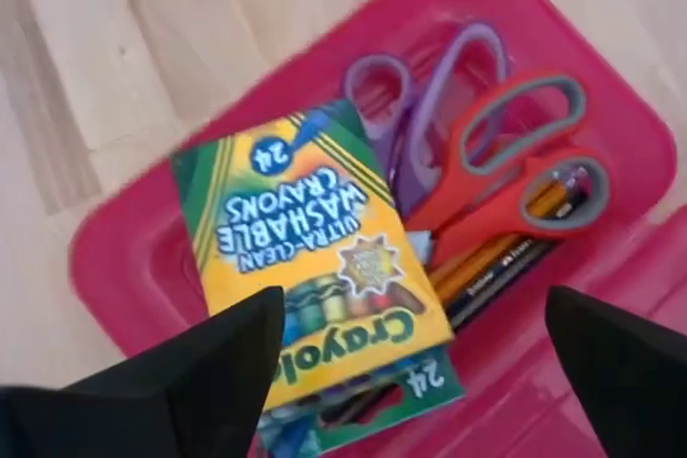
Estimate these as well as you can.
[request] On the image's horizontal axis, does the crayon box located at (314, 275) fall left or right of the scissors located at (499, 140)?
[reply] Left
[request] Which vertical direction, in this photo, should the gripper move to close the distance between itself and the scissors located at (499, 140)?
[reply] Up
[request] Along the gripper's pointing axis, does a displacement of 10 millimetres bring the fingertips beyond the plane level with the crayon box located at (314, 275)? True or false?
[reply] False
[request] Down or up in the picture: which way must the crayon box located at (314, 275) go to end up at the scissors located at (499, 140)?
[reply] Up
